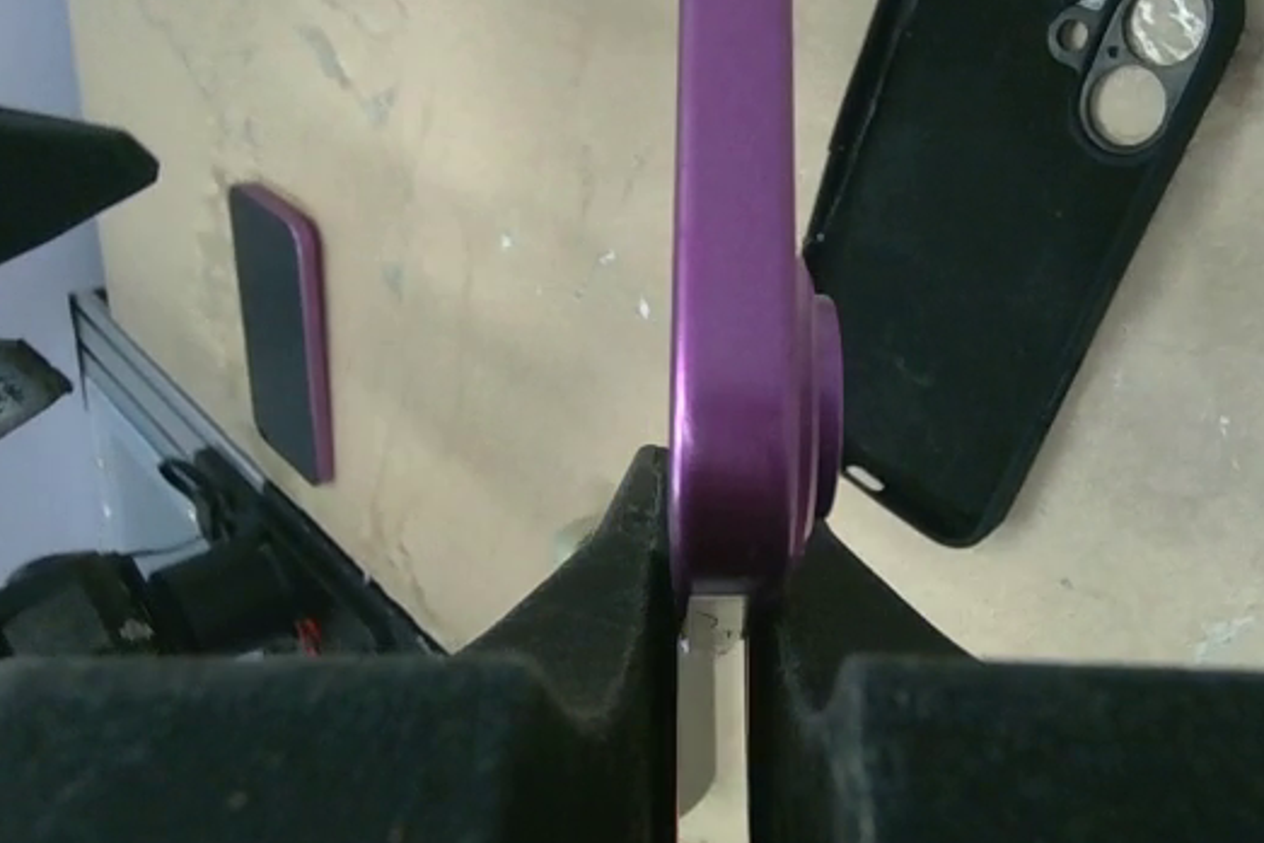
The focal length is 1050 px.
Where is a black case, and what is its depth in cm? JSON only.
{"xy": [982, 216], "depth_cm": 24.4}
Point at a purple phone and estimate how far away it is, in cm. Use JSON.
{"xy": [276, 247], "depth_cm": 48.1}
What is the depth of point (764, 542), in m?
0.07
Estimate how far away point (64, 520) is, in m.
0.79
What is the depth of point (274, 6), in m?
0.44
